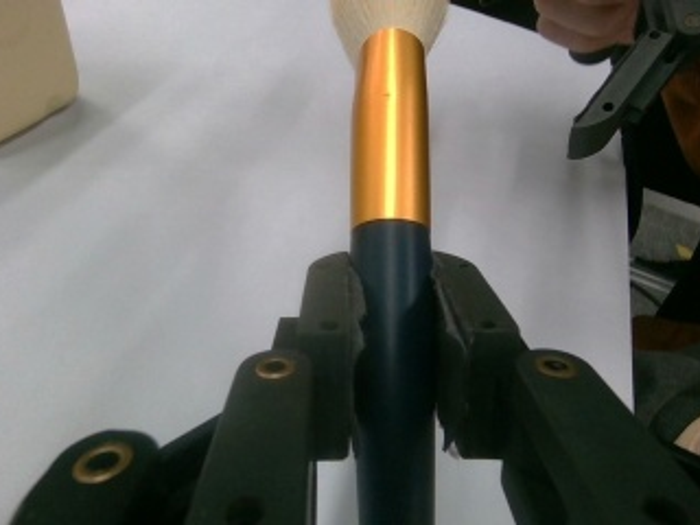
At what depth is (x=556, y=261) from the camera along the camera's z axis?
25.9 centimetres

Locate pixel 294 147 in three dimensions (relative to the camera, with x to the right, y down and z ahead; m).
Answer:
(-0.033, -0.067, 0.278)

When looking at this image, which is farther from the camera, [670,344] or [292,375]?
[670,344]

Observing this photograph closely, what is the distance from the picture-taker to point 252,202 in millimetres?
242

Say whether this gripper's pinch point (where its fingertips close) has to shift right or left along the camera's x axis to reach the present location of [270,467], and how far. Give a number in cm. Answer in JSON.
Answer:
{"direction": "left", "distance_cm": 1.7}

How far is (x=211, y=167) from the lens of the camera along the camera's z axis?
25.3cm

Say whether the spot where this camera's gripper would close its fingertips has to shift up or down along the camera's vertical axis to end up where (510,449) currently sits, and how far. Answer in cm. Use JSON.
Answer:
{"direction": "down", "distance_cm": 2.0}

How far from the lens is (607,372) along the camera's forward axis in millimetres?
215

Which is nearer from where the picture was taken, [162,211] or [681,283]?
[162,211]

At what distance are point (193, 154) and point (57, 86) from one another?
7.6 cm

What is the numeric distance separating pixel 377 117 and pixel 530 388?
54mm

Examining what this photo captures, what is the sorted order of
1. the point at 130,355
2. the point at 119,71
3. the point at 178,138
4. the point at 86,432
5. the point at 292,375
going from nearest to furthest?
the point at 292,375 < the point at 86,432 < the point at 130,355 < the point at 178,138 < the point at 119,71

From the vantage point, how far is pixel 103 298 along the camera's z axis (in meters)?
0.190

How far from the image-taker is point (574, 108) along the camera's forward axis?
383 mm

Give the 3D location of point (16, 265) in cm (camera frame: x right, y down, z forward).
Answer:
(-13.7, 0.1, 19.1)

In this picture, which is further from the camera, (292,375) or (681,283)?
(681,283)

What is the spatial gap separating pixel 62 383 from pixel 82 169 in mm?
117

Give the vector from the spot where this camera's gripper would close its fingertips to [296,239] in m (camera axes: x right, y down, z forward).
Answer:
(-0.034, -0.019, 0.118)

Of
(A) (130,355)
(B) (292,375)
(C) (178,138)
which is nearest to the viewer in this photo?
(B) (292,375)

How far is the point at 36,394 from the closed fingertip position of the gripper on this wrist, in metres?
0.131

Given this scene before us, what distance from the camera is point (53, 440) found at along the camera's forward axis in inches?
6.01

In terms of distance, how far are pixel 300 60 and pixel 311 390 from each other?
329mm

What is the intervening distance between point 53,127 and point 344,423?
0.255 metres

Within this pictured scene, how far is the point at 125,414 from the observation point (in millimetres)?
163

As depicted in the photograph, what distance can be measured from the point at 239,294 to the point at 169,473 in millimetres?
146

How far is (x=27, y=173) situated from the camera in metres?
0.225

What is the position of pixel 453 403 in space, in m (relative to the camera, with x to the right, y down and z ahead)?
(0.016, 0.022, 0.075)
